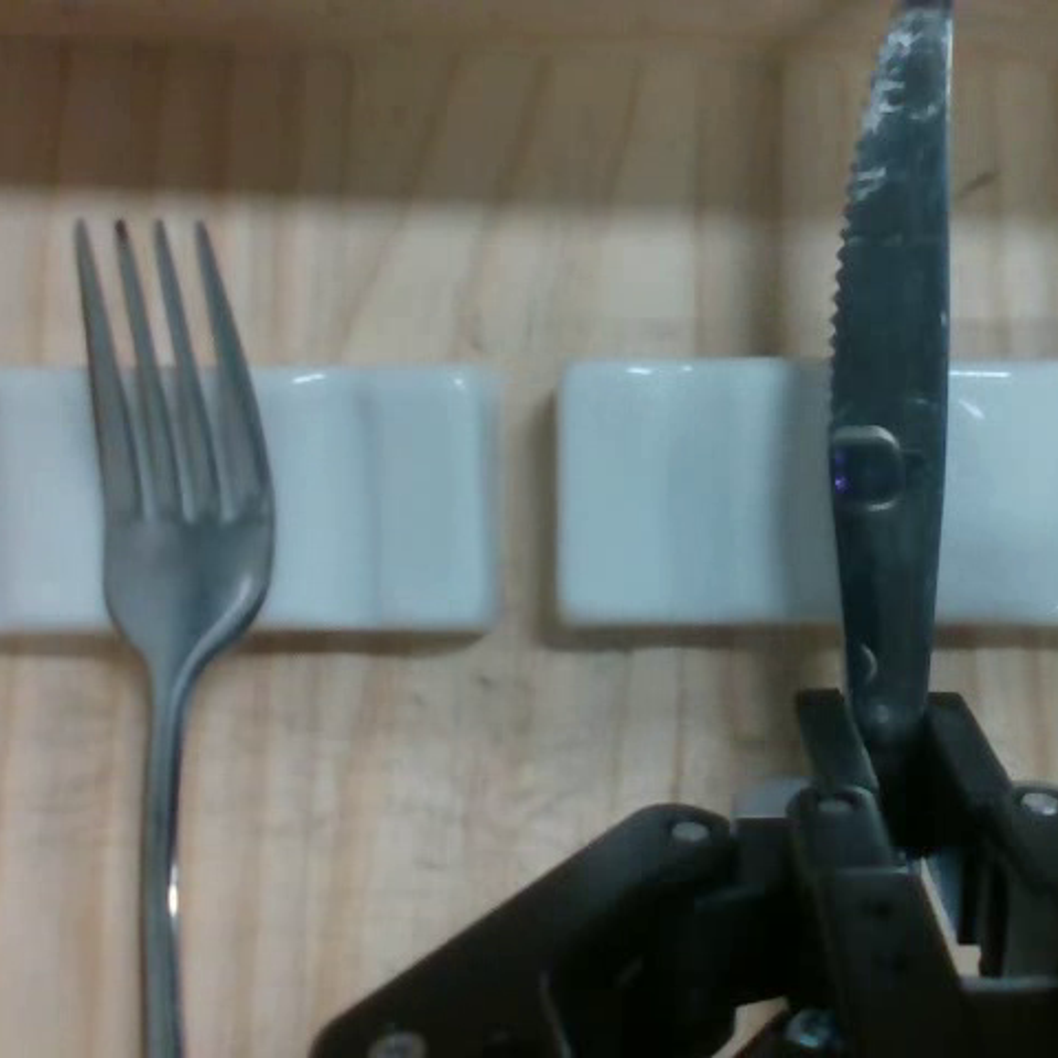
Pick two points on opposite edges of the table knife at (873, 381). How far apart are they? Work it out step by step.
True size ≈ 1.5 cm
Endpoints: (831, 380), (947, 383)
Apparent size = √((947 − 831)² + (383 − 380)²) = 116 px
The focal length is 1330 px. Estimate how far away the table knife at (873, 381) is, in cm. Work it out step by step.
Depth = focal length × true size ÷ apparent size = 1330 × 1.5 ÷ 116 = 17.2 cm
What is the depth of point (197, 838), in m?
0.23
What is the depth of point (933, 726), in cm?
16.9
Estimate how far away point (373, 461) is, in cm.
21.6
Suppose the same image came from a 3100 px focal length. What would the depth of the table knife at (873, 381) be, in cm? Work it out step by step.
Depth = focal length × true size ÷ apparent size = 3100 × 1.5 ÷ 116 = 40.1 cm
